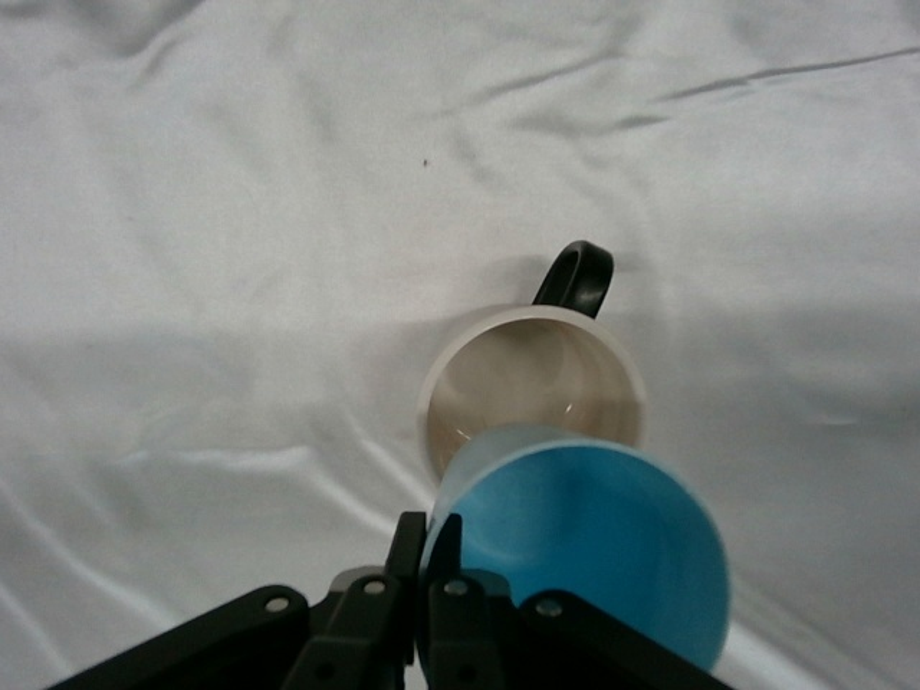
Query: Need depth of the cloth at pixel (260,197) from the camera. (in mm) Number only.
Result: 284
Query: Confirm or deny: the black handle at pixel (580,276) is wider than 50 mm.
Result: nope
